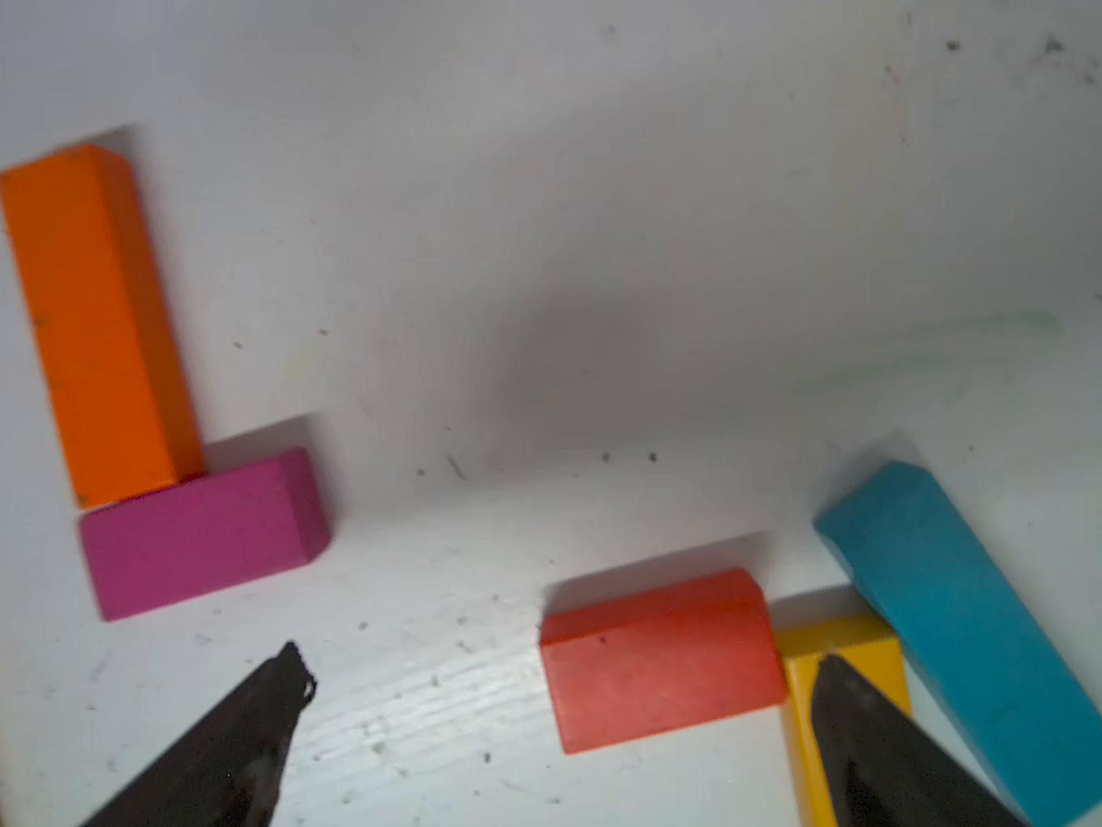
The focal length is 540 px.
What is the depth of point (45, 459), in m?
0.163
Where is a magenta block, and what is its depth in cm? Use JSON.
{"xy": [234, 527], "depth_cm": 14.6}
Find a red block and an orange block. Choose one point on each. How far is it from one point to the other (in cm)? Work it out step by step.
Red block: at (659, 661), depth ≈ 13.9 cm
Orange block: at (68, 197), depth ≈ 14.7 cm
Offset in the image plane ≈ 19.5 cm
Depth offset = 14.7 - 13.9 = 0.8 cm
Distance = √(offset in the image plane² + depth offset²) = √(19.5² + 0.8²) = 19.5 cm
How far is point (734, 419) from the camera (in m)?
0.153
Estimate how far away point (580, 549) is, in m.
0.156
